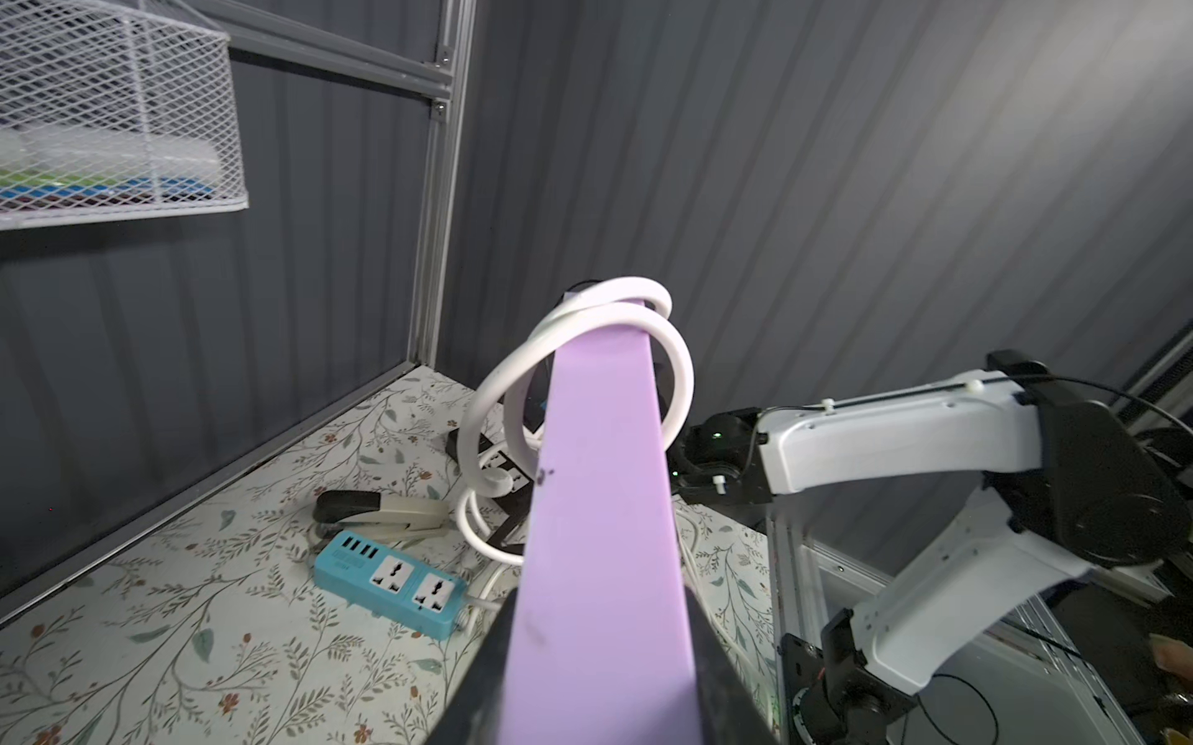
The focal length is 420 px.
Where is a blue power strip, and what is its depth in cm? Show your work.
Position in the image: (383, 580)
Edge pixels: (320, 553), (457, 613)
Size in the image = √((457 - 320)² + (613 - 553)²) = 150 px
Physical size ≈ 15.8 cm
Distance from the camera = focal length × physical size / size in the image = 420 × 15.8 / 150 = 44.2 cm
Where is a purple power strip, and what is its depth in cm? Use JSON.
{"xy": [598, 663], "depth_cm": 6.5}
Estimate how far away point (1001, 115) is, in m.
0.470
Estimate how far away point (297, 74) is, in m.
0.436
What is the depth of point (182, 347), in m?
0.437
